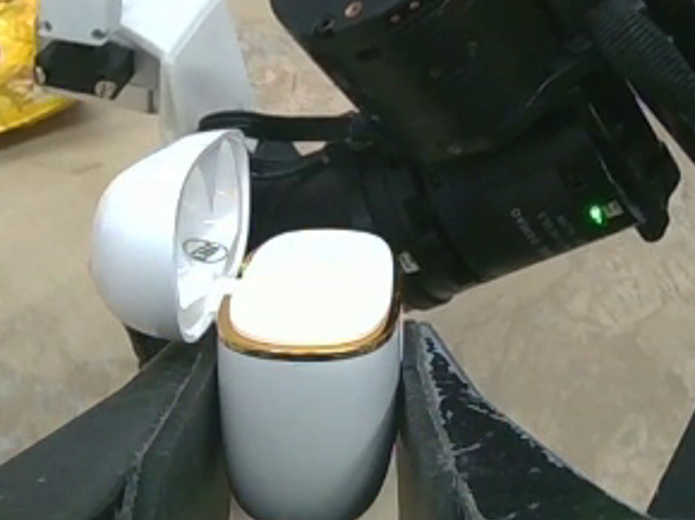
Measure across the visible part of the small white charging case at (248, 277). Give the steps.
Real size ≈ 5.0 cm
Opposite edges: (162, 148), (382, 477)
Size in pixels = √((382 - 162)² + (477 - 148)²) = 396 px
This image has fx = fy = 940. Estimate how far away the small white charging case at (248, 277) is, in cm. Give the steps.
Depth = focal length × real size / size in pixels = 940 × 5.0 / 396 = 11.9 cm
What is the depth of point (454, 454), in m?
0.089
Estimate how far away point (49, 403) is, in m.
0.361
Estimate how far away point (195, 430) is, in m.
0.099
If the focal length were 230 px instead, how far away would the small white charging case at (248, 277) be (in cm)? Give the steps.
Depth = focal length × real size / size in pixels = 230 × 5.0 / 396 = 2.9 cm
